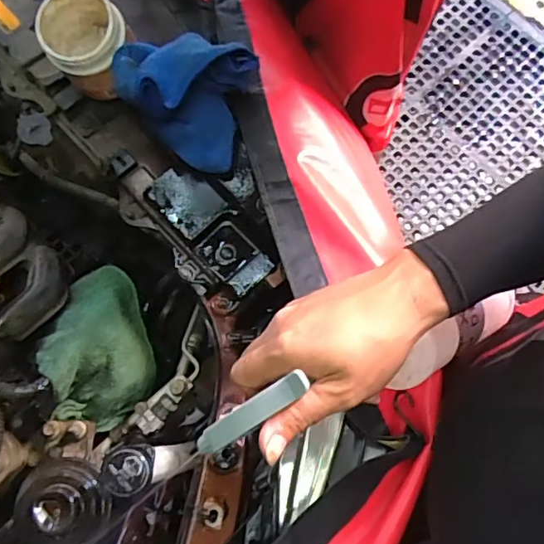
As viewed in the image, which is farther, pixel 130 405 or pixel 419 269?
pixel 130 405

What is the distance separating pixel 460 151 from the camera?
1457 mm

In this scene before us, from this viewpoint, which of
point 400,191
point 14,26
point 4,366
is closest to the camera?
point 4,366

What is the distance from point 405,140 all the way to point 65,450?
45.47 inches

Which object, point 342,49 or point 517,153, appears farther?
point 517,153

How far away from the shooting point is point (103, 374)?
0.671m

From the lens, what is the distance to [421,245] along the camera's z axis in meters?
0.364

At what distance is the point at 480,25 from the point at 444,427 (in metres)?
1.430

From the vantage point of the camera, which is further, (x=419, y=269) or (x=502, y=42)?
(x=502, y=42)

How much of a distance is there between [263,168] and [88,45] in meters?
0.283

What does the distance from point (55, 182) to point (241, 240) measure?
256mm

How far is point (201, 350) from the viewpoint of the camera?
29.91 inches

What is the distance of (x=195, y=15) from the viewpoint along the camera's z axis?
69.7 cm

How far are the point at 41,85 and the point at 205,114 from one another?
0.234 m

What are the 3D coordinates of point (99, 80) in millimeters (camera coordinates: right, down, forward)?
(-197, -218, 637)

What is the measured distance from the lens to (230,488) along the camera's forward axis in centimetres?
50.9

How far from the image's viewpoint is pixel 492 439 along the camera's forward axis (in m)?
0.352

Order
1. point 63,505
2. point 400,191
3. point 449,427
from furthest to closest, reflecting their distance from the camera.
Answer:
point 400,191
point 63,505
point 449,427

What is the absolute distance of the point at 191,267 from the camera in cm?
67.4

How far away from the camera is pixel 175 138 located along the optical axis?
63.8 centimetres

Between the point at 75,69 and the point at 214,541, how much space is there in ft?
1.711

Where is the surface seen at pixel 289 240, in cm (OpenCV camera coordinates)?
(1.8, -3.3, 58.3)

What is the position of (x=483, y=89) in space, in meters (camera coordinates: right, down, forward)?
(0.572, -0.492, 1.495)
